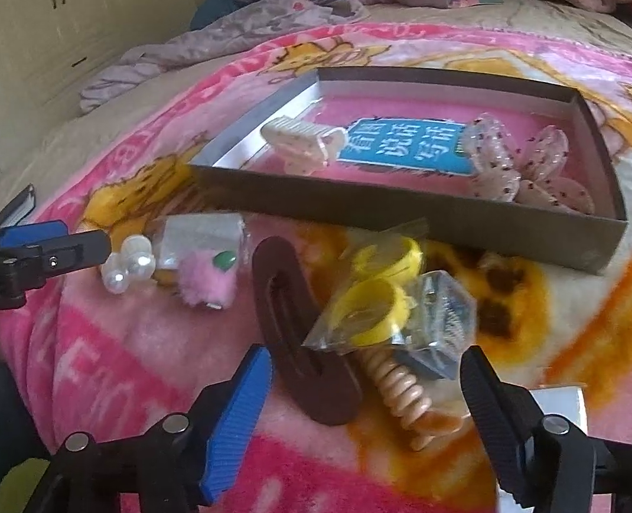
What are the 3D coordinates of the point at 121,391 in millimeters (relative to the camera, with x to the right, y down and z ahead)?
(-125, 83, 194)

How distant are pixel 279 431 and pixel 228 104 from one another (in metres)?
0.428

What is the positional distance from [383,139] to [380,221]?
0.389 feet

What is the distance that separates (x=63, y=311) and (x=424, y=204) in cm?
27.6

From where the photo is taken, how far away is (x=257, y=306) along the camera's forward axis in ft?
0.628

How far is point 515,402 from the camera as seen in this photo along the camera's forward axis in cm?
7.6

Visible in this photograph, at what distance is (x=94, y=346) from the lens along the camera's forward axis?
222 millimetres

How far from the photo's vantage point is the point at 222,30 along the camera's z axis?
0.919 m

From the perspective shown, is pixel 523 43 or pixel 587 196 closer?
pixel 587 196

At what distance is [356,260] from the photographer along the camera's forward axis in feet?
0.611

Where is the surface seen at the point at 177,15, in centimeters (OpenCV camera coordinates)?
(-113.5, -183.5, 219.7)

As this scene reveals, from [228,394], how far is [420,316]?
3.51 inches

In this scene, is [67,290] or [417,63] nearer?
[67,290]

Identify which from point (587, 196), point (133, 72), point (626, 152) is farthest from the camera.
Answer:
point (133, 72)

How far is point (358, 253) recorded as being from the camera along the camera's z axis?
193 mm

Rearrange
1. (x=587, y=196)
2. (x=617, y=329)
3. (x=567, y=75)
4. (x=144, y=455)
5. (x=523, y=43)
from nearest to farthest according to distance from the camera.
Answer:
(x=144, y=455)
(x=617, y=329)
(x=587, y=196)
(x=567, y=75)
(x=523, y=43)

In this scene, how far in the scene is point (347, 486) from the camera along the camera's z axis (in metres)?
0.136

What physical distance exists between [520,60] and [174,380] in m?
0.593

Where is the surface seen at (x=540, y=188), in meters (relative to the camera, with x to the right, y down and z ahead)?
(0.134, -0.042, 0.186)

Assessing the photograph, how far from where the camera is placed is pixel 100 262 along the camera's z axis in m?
0.170

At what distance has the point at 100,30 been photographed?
1.688 meters

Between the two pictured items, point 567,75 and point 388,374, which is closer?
point 388,374

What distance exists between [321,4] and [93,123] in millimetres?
841
